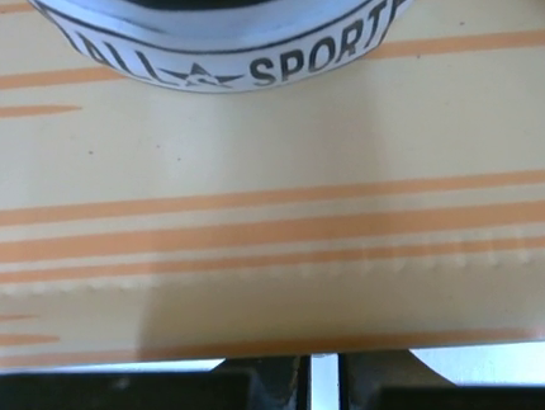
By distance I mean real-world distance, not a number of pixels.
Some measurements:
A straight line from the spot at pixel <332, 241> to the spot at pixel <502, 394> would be 3.6 cm long.
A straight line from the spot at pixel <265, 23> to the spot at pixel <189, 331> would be 4.0 cm long.
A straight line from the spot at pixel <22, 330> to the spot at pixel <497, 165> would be 6.8 cm long.
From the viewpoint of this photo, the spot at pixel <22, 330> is 7.0 cm away.
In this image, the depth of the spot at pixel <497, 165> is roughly 6.4 cm.
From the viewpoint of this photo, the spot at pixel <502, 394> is 3.2 cm away.
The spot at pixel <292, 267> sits 6.6 cm from the camera.
